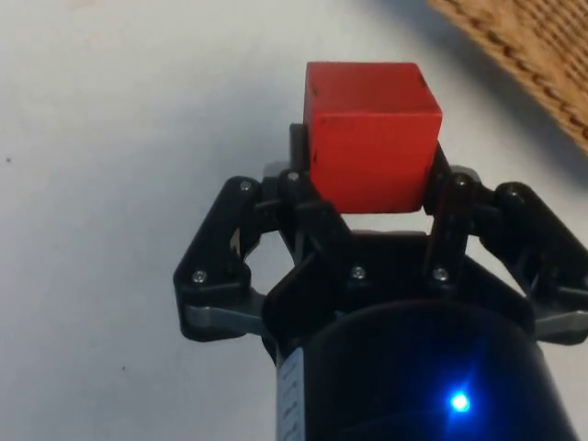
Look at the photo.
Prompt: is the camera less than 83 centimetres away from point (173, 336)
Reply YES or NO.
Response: YES

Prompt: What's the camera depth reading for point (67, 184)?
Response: 38.9 centimetres

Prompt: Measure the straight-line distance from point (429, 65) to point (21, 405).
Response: 41.5 centimetres

